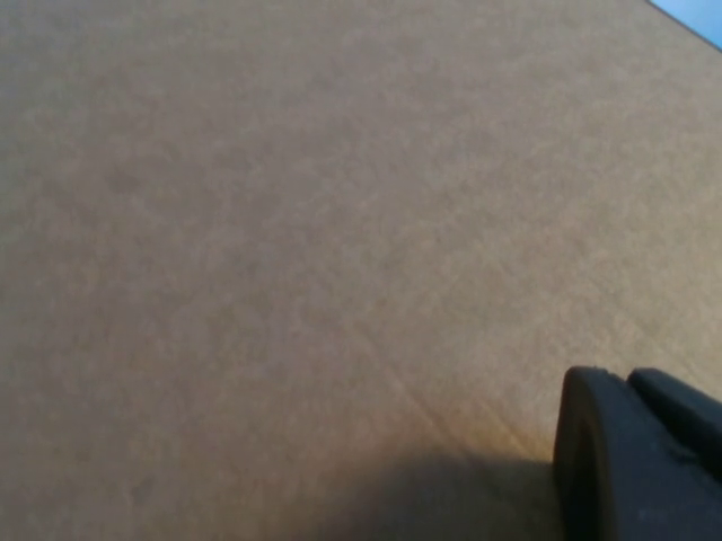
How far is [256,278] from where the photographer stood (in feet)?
0.631

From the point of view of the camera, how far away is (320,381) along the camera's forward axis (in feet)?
0.572

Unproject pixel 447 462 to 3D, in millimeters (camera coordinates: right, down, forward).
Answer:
(23, 45, 167)

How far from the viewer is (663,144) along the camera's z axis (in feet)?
0.999

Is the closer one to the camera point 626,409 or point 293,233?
point 626,409

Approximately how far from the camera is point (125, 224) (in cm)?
19.5

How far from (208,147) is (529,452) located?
13.7 centimetres

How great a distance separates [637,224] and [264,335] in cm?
15.4

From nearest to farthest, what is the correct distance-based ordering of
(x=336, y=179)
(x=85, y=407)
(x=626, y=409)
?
(x=626, y=409), (x=85, y=407), (x=336, y=179)

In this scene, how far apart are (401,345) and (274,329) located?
0.115ft

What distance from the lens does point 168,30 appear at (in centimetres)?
26.8

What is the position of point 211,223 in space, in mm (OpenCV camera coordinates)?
(-42, -17, 202)

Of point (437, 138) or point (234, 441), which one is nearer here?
point (234, 441)

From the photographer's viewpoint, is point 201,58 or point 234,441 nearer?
point 234,441

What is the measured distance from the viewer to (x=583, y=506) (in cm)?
10.2

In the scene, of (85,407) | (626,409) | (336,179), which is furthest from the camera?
(336,179)

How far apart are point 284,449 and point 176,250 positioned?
2.63 inches

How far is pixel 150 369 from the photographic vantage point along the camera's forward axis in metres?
0.166

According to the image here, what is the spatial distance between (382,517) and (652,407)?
7.2 centimetres

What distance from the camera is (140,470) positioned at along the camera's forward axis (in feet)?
0.488

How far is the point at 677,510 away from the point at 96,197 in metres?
0.173

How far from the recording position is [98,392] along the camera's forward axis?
6.25 inches

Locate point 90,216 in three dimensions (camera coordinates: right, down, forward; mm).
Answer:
(-74, -18, 194)
